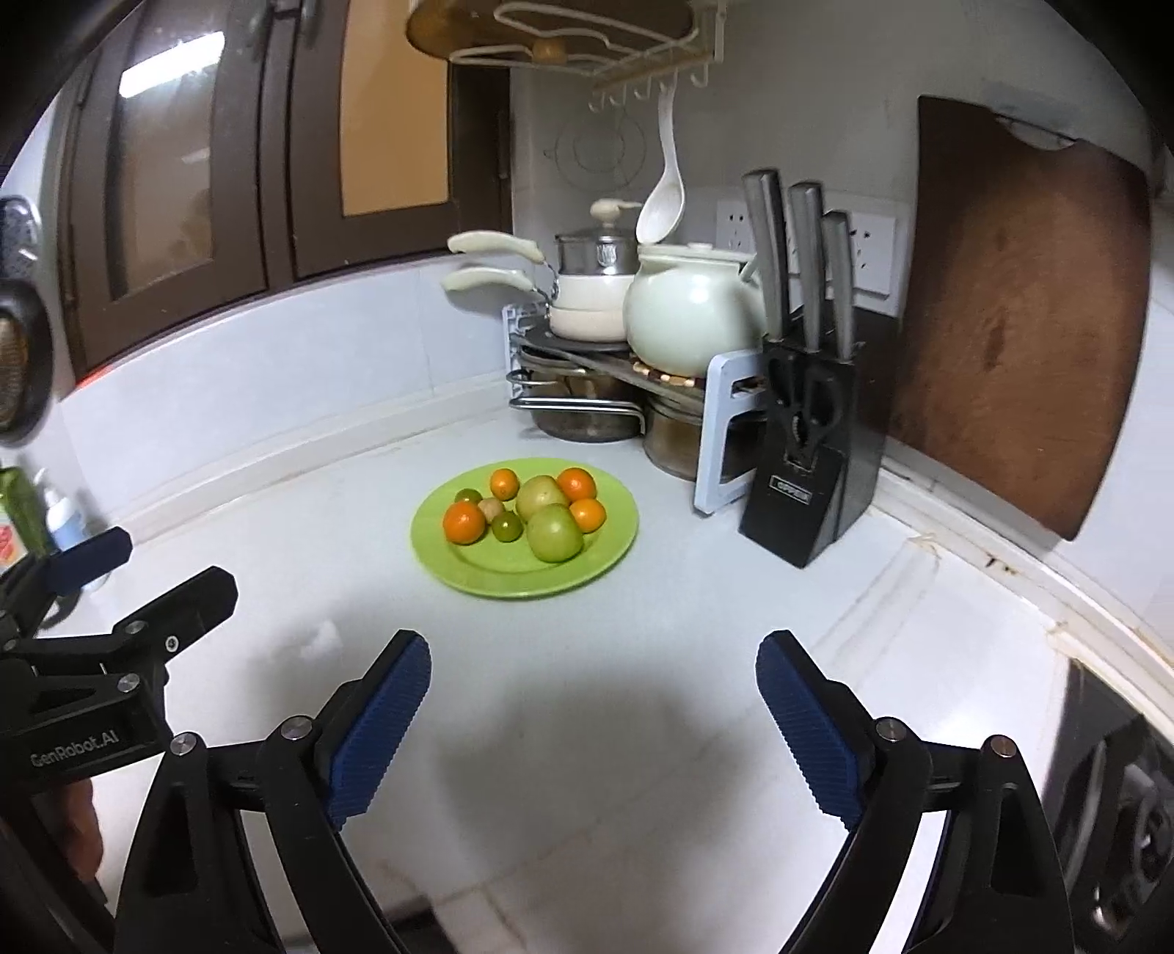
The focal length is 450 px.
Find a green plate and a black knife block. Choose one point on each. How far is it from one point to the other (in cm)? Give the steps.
Green plate: at (491, 568), depth ~ 39.2 cm
Black knife block: at (800, 508), depth ~ 37.3 cm
Offset across the image ~ 28.0 cm
Depth offset = 39.2 - 37.3 = 1.9 cm
Distance = sqrt(offset across the image**2 + depth offset**2) = sqrt(28.0**2 + 1.9**2) = 28.1 cm
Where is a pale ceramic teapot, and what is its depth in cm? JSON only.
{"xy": [695, 306], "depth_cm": 37.6}
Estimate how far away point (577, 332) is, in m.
0.54
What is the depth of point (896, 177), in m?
0.30
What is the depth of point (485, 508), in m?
0.43
